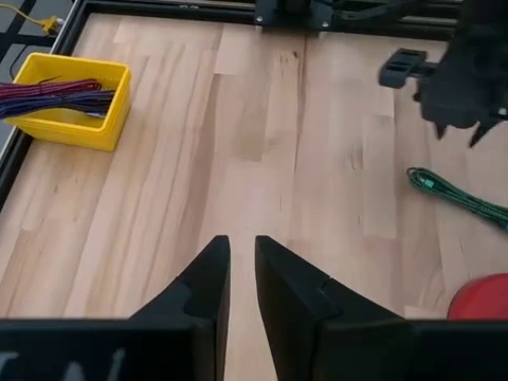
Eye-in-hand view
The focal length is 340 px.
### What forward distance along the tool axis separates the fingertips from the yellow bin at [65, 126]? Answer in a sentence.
The gripper's remaining advance to be level with the yellow bin at [65, 126] is 34.4 cm.

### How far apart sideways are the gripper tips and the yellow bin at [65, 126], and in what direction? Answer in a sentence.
To line the gripper up with the yellow bin at [65, 126], it needs to move 20.0 cm left.

